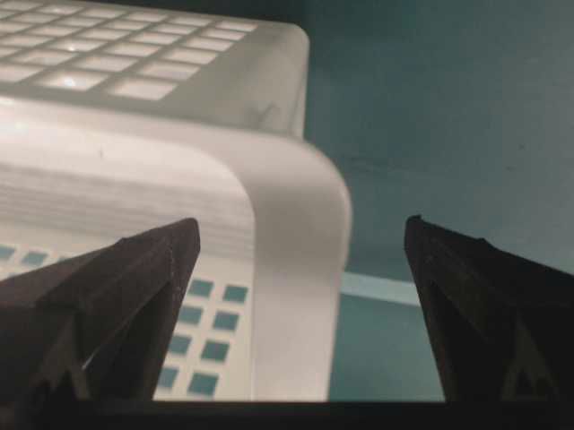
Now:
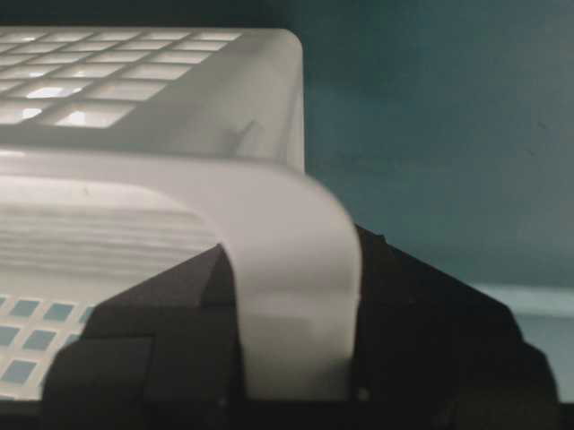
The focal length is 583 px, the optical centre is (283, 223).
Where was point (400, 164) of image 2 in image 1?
[386, 172]
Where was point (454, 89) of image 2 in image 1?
[440, 111]
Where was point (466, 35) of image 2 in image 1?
[456, 66]
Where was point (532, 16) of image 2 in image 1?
[513, 56]
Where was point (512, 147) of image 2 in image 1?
[485, 167]
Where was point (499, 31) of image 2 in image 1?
[484, 66]
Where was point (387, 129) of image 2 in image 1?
[378, 140]
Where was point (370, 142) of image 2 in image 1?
[362, 150]
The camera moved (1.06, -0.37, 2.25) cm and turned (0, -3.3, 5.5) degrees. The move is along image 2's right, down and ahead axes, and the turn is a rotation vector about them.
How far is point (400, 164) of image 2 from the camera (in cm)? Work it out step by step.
Same point in image 1: (386, 172)
Lens distortion: small
Corrected for the turn = (386, 172) rotated by (0, 3.3, -5.5) degrees = (416, 160)
Disparity in x = 416 - 400 = 16 px
Pixels from centre = 416 - 283 = 133 px
Depth = (focal length × move right - pixels from centre × move ahead) / disparity = (583 × 1.06 - 133 × 2.25) / 16 = (617.98 - 299.25) / 16 = 318.73 / 16 = 19.9 cm
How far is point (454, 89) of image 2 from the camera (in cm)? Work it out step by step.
Same point in image 1: (440, 111)
Lens distortion: small
Corrected for the turn = (440, 111) rotated by (0, 3.3, -5.5) degrees = (465, 93)
Disparity in x = 465 - 454 = 11 px
Pixels from centre = 465 - 283 = 182 px
Depth = (focal length × move right - pixels from centre × move ahead) / disparity = (583 × 1.06 - 182 × 2.25) / 11 = (617.98 - 409.5) / 11 = 208.48 / 11 = 19.0 cm
